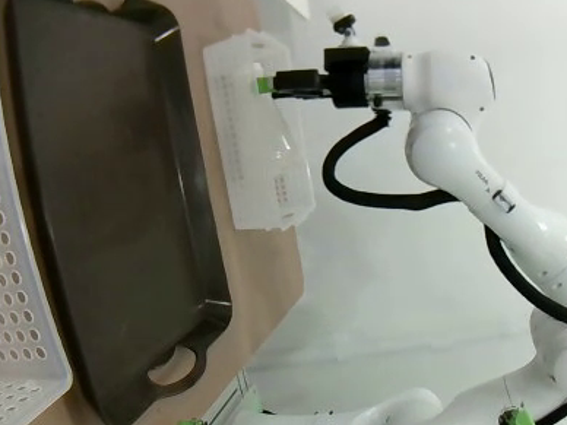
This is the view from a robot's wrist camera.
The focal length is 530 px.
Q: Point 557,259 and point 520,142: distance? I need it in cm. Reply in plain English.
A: Straight line: 97.9 cm.
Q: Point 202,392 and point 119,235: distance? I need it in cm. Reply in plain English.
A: Straight line: 22.3 cm.
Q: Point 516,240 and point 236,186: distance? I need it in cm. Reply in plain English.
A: Straight line: 39.4 cm.
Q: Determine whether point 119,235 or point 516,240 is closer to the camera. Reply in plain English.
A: Point 119,235, I think.
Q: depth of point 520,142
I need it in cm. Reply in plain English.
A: Maybe 150.3 cm.
